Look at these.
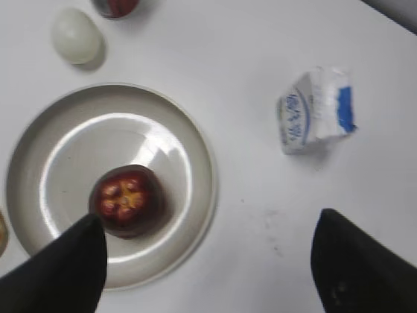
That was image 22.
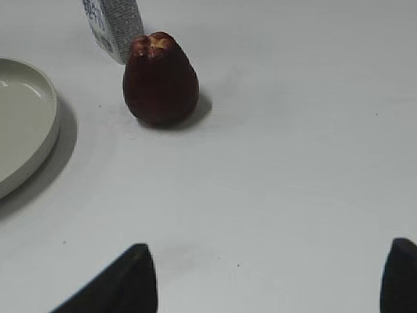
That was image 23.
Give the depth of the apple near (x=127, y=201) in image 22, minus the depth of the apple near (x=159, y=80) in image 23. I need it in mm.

-113 mm

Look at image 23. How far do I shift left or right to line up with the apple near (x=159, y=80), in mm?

98 mm to the left

